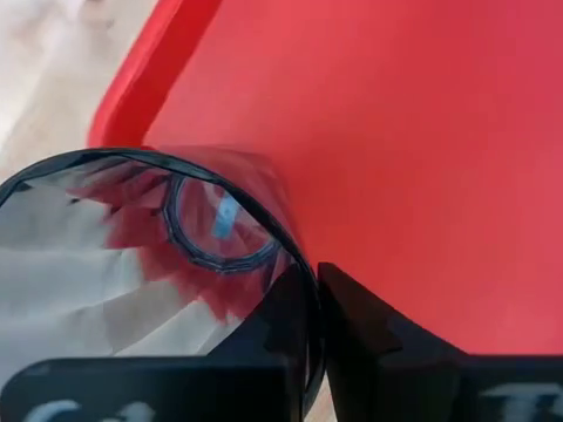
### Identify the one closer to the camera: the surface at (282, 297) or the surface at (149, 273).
The surface at (282, 297) is nearer.

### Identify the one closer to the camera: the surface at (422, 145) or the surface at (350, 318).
The surface at (350, 318) is nearer.

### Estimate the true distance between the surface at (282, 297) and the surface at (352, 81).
About 168mm, straight-line.

